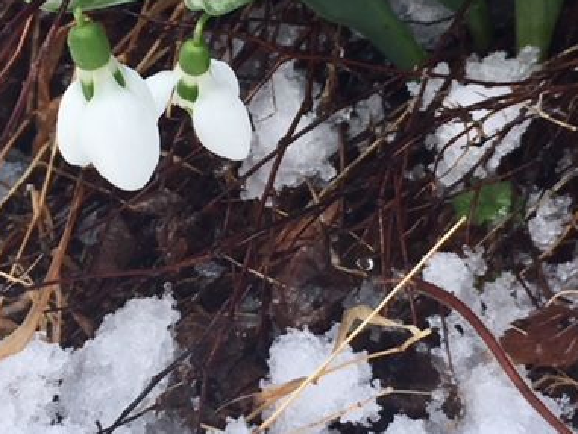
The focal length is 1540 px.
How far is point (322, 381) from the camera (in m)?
0.29
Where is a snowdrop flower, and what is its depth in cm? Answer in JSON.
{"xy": [106, 113], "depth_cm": 23.3}
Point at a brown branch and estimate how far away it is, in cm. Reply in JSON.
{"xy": [499, 357], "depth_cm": 27.6}
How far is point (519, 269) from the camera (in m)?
0.29
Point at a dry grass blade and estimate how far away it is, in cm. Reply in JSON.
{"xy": [37, 305], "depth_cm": 30.2}
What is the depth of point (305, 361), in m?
0.30
